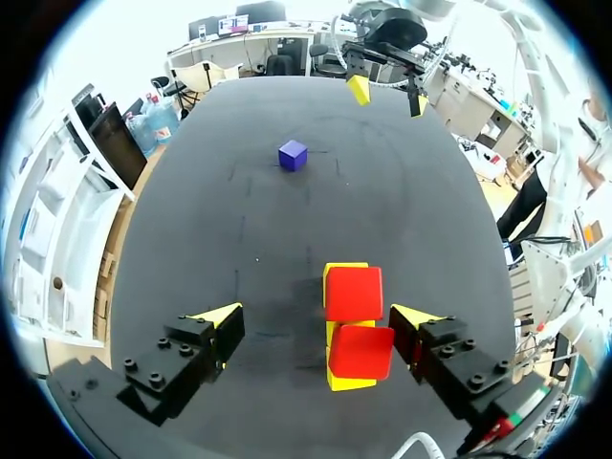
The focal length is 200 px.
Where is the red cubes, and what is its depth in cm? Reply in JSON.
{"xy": [354, 293], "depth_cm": 10.5}
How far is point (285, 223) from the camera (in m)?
0.254
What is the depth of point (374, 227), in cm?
26.3
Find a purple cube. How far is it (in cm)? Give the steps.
Location: (293, 153)
Opposite edges: (278, 155), (307, 155)
Span in the image = 307 - 278 = 29 px
Actual span ≈ 4.2 cm
Distance from the camera = focal length × actual span / span in the image = 200 × 4.2 / 29 = 29.0 cm
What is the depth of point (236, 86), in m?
0.429
